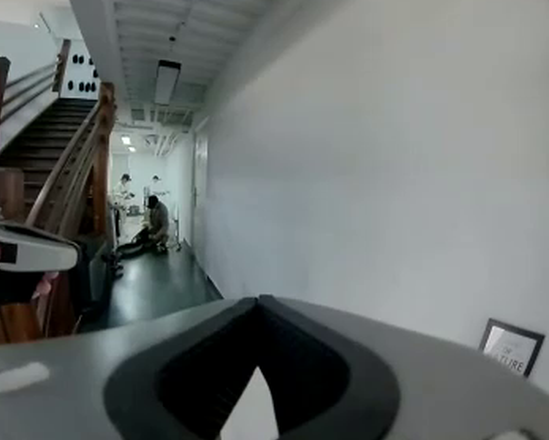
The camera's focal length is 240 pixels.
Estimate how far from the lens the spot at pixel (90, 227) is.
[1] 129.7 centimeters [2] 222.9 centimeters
[2]
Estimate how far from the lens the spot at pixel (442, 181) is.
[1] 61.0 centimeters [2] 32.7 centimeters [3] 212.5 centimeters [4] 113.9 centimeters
[1]
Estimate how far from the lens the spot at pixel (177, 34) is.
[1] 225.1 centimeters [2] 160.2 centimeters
[2]
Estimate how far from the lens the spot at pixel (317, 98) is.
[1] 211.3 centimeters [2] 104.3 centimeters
[2]
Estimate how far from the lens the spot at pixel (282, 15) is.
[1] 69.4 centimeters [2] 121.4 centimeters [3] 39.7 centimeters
[2]
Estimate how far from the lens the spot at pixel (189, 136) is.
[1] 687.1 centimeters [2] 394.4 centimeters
[2]
